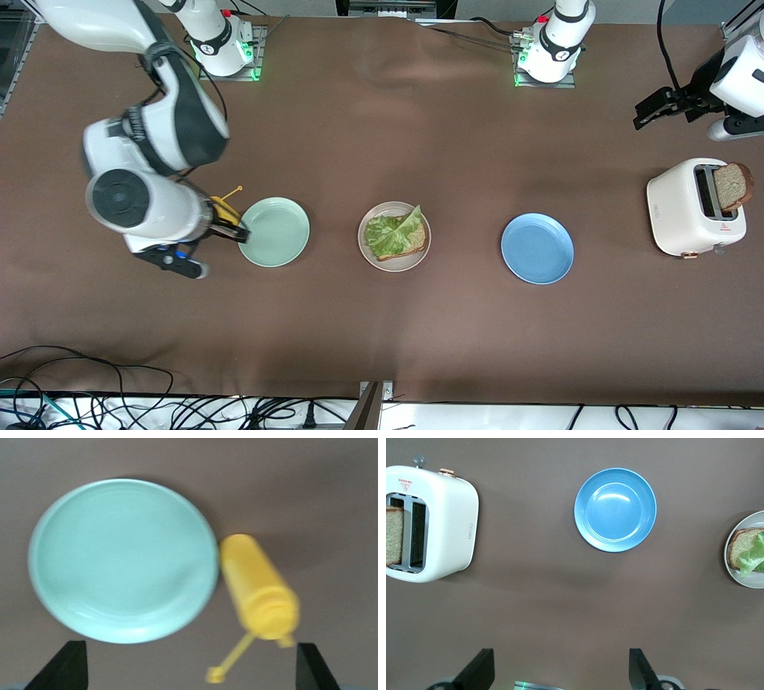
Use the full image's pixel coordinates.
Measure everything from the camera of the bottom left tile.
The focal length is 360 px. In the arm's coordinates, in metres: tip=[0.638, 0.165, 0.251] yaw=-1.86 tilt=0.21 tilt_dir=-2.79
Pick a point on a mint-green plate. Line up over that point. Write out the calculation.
Mint-green plate: pixel (122, 560)
Going straight down, the gripper lands at: (179, 514)
Error right in the picture ≈ -0.067 m
Error up in the picture ≈ -0.054 m
Picture right, in the arm's axes = (cos(yaw), sin(yaw)) = (cos(-1.86), sin(-1.86)) = (-0.285, -0.958)
Picture up, in the arm's axes = (-sin(yaw), cos(yaw)) = (0.958, -0.285)
Move = error right × picture right + error up × picture up = -0.067 × (-0.285, -0.958) + (-0.054) × (0.958, -0.285) = (-0.033, 0.080) m
New position = tip + move = (0.638, 0.165) + (-0.033, 0.080) = (0.605, 0.245) m
Length of the move = √((-0.033)² + 0.080²) = 0.087 m
Lined up to begin with (within 0.02 m)? 0.087 ≥ 0.02, so no
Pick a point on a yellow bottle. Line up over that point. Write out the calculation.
Yellow bottle: pixel (259, 597)
Going straight down, the gripper lands at: (179, 514)
Error right in the picture ≈ 0.061 m
Error up in the picture ≈ -0.043 m
Picture right, in the arm's axes = (cos(yaw), sin(yaw)) = (cos(-1.86), sin(-1.86)) = (-0.285, -0.958)
Picture up, in the arm's axes = (-sin(yaw), cos(yaw)) = (0.958, -0.285)
Move = error right × picture right + error up × picture up = 0.061 × (-0.285, -0.958) + (-0.043) × (0.958, -0.285) = (-0.059, -0.046) m
New position = tip + move = (0.638, 0.165) + (-0.059, -0.046) = (0.579, 0.119) m
Length of the move = √((-0.059)² + (-0.046)²) = 0.075 m
Lined up to begin with (within 0.02 m)? 0.075 ≥ 0.02, so no
